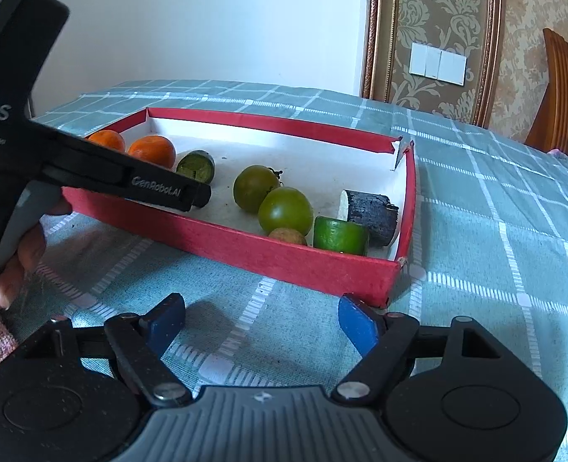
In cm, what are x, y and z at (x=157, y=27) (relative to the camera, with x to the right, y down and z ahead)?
(-37.8, -62.6, 75.8)

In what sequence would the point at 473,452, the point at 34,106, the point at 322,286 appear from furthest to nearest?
the point at 34,106 → the point at 322,286 → the point at 473,452

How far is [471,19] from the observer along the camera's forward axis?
1.982ft

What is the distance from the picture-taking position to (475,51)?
25.85 inches

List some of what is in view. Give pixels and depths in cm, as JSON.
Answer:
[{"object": "tray", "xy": [249, 252], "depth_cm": 17.2}]

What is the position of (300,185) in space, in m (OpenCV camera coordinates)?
(0.014, -0.040, 0.273)

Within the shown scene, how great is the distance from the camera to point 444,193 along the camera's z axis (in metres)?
0.287

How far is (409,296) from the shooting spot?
7.01 inches

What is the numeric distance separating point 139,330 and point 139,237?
0.428 ft

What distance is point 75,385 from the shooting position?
0.049 meters

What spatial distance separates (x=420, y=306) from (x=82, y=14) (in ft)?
3.950

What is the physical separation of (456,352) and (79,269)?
0.209 metres

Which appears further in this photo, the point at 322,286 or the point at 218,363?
the point at 322,286

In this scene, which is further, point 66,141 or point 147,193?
point 147,193

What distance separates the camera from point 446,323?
161 millimetres

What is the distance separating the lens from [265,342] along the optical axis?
0.149 metres

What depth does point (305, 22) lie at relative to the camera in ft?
2.430

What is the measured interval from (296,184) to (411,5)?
0.720 m
